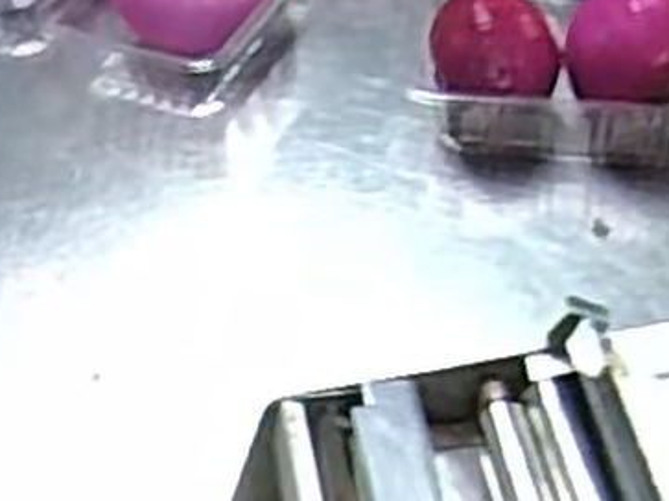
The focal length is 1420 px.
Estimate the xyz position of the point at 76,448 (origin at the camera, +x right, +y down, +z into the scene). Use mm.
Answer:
(-116, 89, 646)

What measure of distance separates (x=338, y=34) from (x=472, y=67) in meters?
0.14

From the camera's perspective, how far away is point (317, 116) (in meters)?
0.78

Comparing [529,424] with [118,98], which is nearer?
[529,424]

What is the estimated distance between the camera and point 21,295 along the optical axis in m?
0.70

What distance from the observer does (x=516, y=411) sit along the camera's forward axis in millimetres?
432

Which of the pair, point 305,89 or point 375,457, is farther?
point 305,89

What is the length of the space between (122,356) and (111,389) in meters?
0.02

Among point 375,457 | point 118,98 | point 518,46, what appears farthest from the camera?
point 118,98

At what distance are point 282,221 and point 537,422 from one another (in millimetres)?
323

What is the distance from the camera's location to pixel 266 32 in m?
0.81

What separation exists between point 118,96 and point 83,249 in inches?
4.50

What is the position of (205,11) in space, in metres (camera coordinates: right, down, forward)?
(-0.073, -0.135, 0.802)

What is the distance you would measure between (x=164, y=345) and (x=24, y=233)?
10.4 cm

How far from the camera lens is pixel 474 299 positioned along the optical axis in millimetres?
684

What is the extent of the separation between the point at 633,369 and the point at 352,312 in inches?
10.54

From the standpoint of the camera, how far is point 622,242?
0.72 metres

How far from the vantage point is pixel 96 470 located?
0.64 m

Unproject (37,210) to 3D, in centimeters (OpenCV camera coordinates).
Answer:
(-15.3, -2.1, 73.5)

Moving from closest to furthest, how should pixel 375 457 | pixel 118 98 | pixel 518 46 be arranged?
pixel 375 457
pixel 518 46
pixel 118 98

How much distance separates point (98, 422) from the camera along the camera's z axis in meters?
0.66

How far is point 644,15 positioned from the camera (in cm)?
71.1

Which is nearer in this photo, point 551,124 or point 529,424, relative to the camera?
point 529,424
